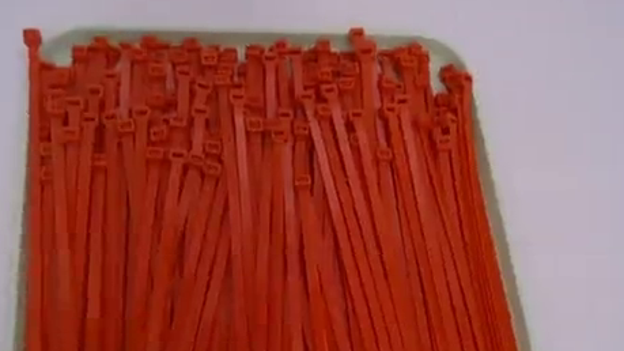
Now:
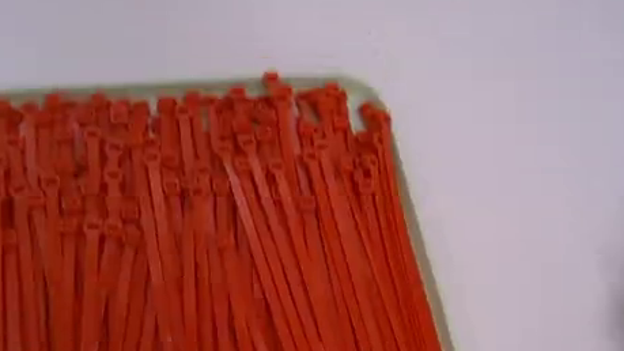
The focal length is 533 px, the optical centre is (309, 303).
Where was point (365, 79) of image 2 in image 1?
[447, 42]
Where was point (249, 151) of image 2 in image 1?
[331, 99]
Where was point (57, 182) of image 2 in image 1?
[147, 114]
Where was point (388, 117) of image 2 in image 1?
[469, 79]
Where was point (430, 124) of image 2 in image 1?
[510, 91]
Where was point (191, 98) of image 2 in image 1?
[278, 47]
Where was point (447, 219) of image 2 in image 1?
[522, 184]
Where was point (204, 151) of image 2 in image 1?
[287, 97]
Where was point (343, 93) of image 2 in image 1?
[425, 53]
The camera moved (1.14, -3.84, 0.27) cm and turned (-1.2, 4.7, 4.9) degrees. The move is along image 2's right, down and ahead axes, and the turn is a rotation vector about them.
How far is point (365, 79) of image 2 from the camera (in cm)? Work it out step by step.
Same point in image 1: (447, 42)
Lens distortion: small
Corrected for the turn = (447, 42) rotated by (1.2, -4.7, -4.9) degrees = (380, 23)
Parallax in y = 23 - 79 = -56 px
Pixels from centre = 23 - 303 = -280 px
Depth = (focal length * move down - pixels from centre * move ahead) / parallax = (533 * (-3.84) - (-280) * 0.27) / (-56) = (-2046.72 - (-75.6)) / (-56) = -1971.12 / (-56) = 35.2 cm
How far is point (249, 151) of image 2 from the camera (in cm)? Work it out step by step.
Same point in image 1: (331, 99)
Lens distortion: small
Corrected for the turn = (331, 99) rotated by (1.2, -4.7, -4.9) degrees = (269, 87)
Parallax in y = 87 - 151 = -64 px
Pixels from centre = 87 - 303 = -216 px
Depth = (focal length * move down - pixels from centre * move ahead) / parallax = (533 * (-3.84) - (-216) * 0.27) / (-64) = (-2046.72 - (-58.32)) / (-64) = -1988.4 / (-64) = 31.1 cm
